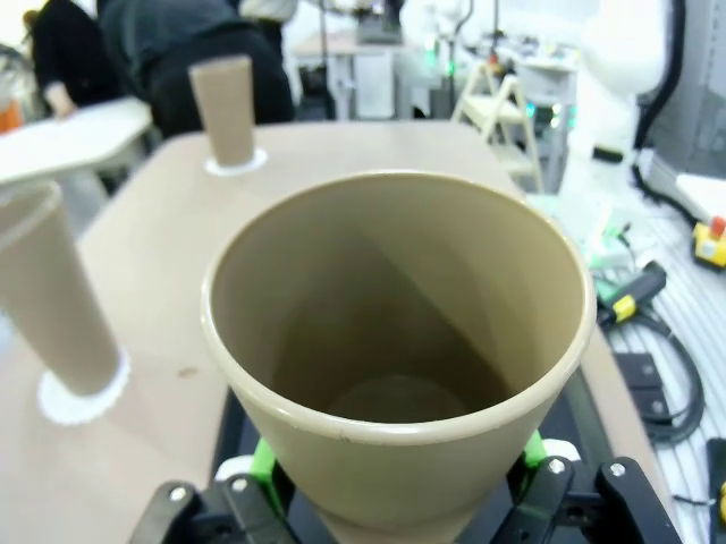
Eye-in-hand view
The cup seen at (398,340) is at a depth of 15 cm.
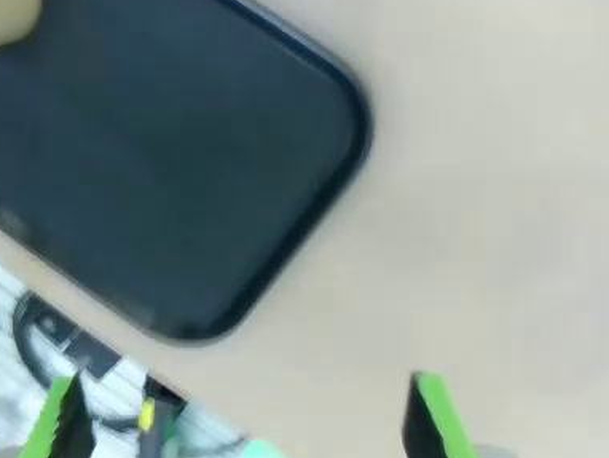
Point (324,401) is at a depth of 47 cm.
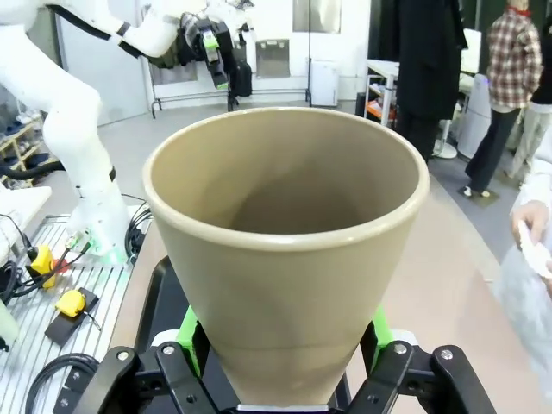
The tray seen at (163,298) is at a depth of 44 cm.
